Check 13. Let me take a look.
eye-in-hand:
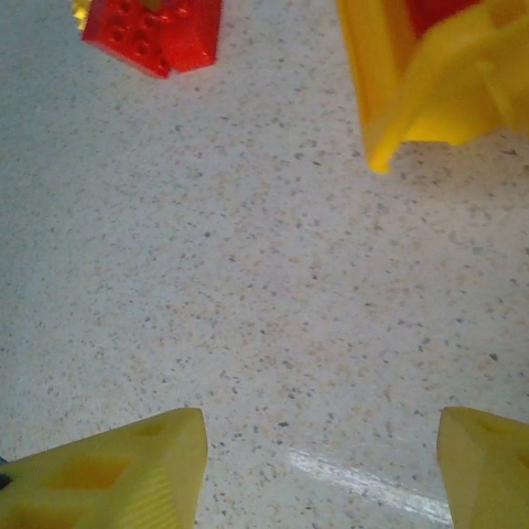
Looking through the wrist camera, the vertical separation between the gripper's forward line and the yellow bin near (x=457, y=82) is 67 mm up.
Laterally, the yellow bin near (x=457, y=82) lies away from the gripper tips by 35 mm right.
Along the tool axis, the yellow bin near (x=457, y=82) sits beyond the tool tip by 51 mm.
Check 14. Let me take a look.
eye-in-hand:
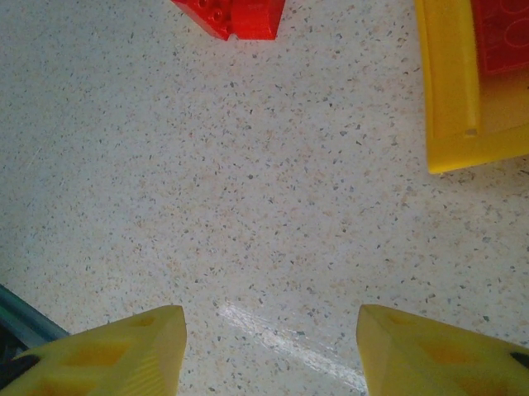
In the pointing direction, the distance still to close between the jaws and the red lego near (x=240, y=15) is 190 mm.
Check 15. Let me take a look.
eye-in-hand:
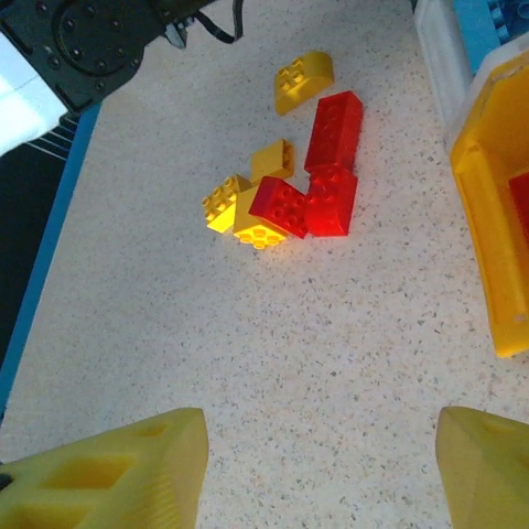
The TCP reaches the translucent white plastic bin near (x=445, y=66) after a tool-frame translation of 77 mm right, 67 mm up and 219 mm forward.
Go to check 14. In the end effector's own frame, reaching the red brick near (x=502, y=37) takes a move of 107 mm right, 75 mm up and 97 mm forward.
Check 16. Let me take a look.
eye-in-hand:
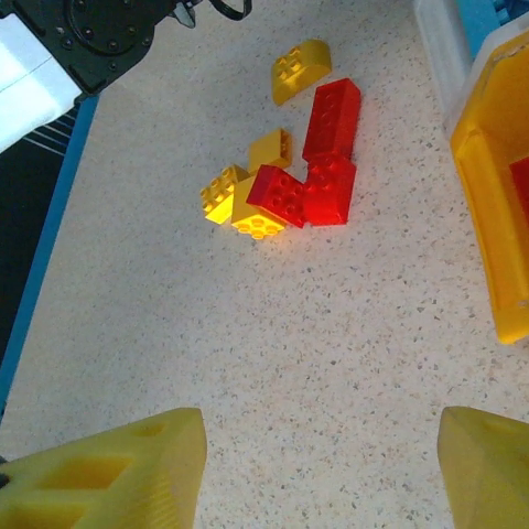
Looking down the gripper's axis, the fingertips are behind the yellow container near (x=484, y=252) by 124 mm.
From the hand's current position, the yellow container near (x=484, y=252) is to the right.
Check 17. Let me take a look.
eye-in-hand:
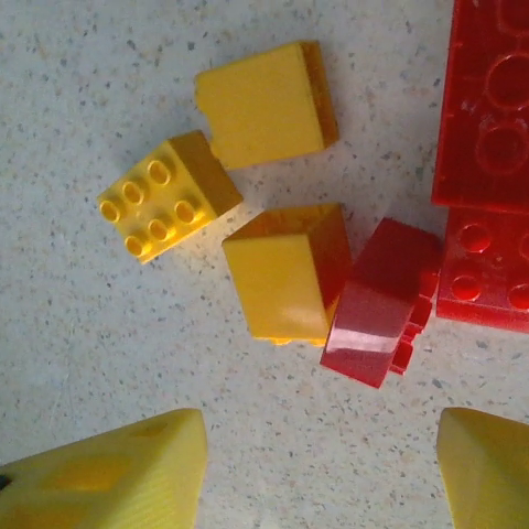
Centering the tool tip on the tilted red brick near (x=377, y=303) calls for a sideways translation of 15 mm right.
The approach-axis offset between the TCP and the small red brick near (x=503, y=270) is 41 mm.
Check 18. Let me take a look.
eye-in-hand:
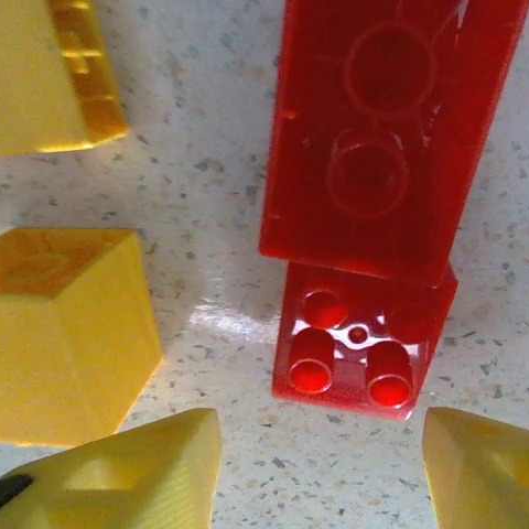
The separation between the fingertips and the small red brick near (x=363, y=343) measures 23 mm.
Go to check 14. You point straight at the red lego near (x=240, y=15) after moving 20 mm left and 90 mm up.
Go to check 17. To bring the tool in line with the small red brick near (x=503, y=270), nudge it right.
